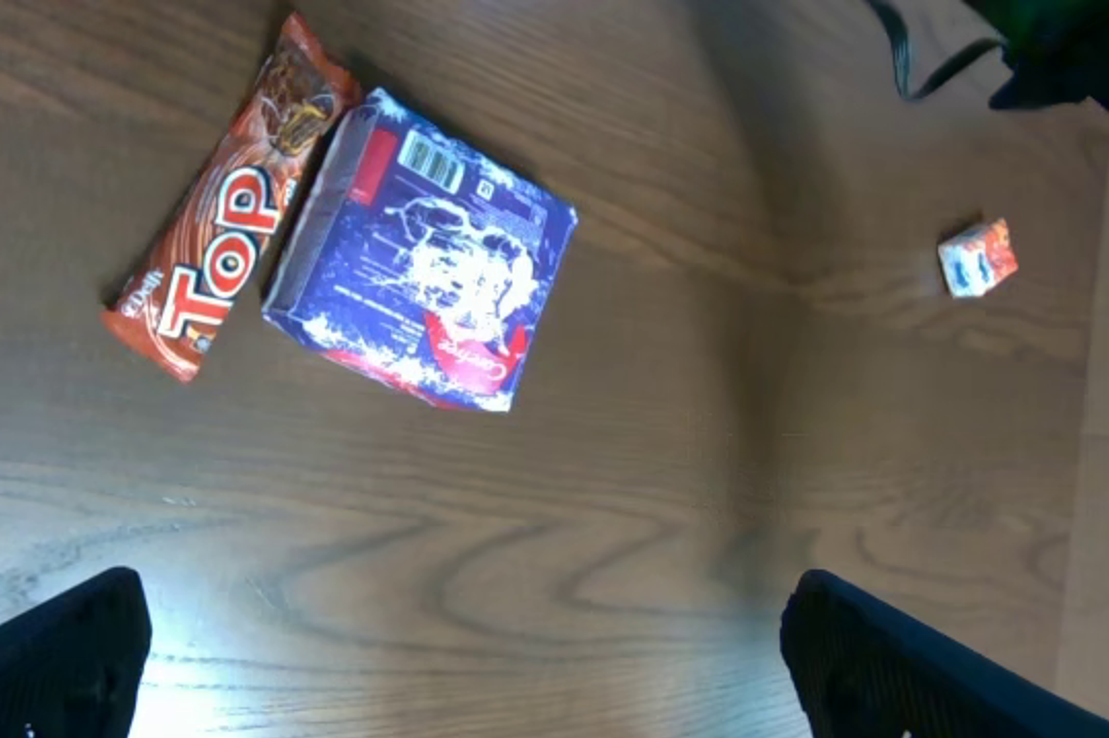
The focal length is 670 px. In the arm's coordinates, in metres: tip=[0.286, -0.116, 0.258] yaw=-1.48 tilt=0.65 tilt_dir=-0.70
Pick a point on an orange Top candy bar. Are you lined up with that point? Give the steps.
Orange Top candy bar: at (223, 216)
Going straight down, the gripper lands at: (203, 429)
Gap right in the image ≈ 0.005 m
Gap up in the image ≈ 0.102 m
Image right, in the arm's axes = (cos(yaw), sin(yaw)) = (cos(-1.48), sin(-1.48)) = (0.091, -0.996)
Image up, in the arm's axes = (-sin(yaw), cos(yaw)) = (0.996, 0.091)
Move = gap right · image right + gap up · image up = 0.005 · (0.091, -0.996) + 0.102 · (0.996, 0.091) = (0.102, 0.004) m
Target = tip + move = (0.286, -0.116) + (0.102, 0.004) = (0.388, -0.112) m
Length of the move = √(0.102² + 0.004²) = 0.102 m
Lined up (within 0.02 m)? 0.102 ≥ 0.02, so no
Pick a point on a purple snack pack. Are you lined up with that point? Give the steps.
Purple snack pack: at (416, 260)
Going straight down, the gripper lands at: (203, 429)
Gap right in the image ≈ 0.086 m
Gap up in the image ≈ 0.084 m
Image right, in the arm's axes = (cos(yaw), sin(yaw)) = (cos(-1.48), sin(-1.48)) = (0.091, -0.996)
Image up, in the arm's axes = (-sin(yaw), cos(yaw)) = (0.996, 0.091)
Move = gap right · image right + gap up · image up = 0.086 · (0.091, -0.996) + 0.084 · (0.996, 0.091) = (0.091, -0.078) m
Target = tip + move = (0.286, -0.116) + (0.091, -0.078) = (0.377, -0.194) m
Length of the move = √(0.091² + (-0.078)²) = 0.120 m
Lined up (within 0.02 m)? 0.120 ≥ 0.02, so no
